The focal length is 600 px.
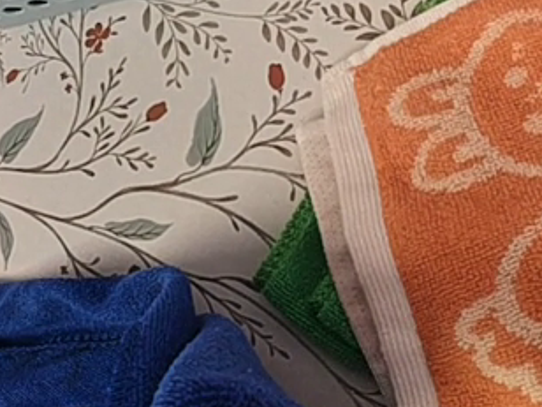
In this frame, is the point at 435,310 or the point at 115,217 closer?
the point at 435,310

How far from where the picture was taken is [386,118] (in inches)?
6.91

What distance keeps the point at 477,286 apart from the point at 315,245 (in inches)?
2.50

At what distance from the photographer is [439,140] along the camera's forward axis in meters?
0.164

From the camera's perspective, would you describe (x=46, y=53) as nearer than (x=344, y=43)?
No

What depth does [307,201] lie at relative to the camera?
19.7cm

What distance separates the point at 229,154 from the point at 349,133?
51 millimetres

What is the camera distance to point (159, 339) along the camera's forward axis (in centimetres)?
19.9

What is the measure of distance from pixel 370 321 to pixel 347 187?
40mm

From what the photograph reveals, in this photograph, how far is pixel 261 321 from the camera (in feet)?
0.681

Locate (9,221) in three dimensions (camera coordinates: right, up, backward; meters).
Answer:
(-0.117, -0.009, -0.251)

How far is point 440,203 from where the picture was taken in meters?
0.158

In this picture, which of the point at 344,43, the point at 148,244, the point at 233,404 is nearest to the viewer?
the point at 233,404

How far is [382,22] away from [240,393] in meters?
0.142

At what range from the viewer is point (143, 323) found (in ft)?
0.676

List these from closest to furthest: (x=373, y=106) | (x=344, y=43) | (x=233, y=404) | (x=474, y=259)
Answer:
(x=233, y=404)
(x=474, y=259)
(x=373, y=106)
(x=344, y=43)

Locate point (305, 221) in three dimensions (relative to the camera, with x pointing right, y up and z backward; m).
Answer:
(0.011, -0.006, -0.196)

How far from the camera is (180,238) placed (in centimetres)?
22.1

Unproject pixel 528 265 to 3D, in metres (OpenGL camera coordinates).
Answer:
(0.062, -0.015, -0.135)

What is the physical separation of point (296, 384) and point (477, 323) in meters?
0.082

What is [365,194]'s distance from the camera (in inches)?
6.82

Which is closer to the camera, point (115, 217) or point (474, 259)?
point (474, 259)
